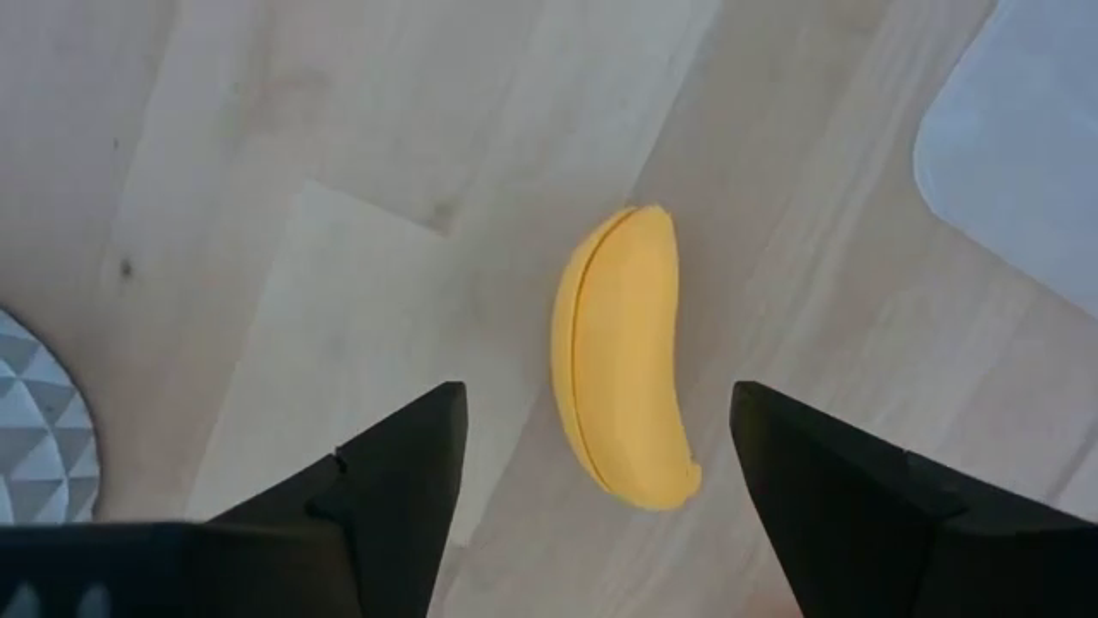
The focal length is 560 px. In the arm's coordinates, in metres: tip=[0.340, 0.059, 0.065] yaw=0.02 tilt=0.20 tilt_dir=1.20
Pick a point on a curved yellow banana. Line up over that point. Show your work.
Curved yellow banana: pixel (615, 308)
Where the gripper would land: (580, 361)
Offset right in the picture ≈ 0.009 m
Offset up in the picture ≈ 0.015 m
Picture right, in the arm's axes = (cos(yaw), sin(yaw)) = (cos(0.02), sin(0.02)) = (1.000, 0.020)
Picture up, in the arm's axes = (-sin(yaw), cos(yaw)) = (-0.020, 1.000)
Move = offset right × picture right + offset up × picture up = 0.009 × (1.000, 0.020) + 0.015 × (-0.020, 1.000) = (0.009, 0.015) m
Target = tip + move = (0.340, 0.059) + (0.009, 0.015) = (0.349, 0.074) m
Distance to move = √(0.009² + 0.015²) = 0.017 m
Lined up to begin with (within 0.02 m)? 0.017 < 0.02, so yes
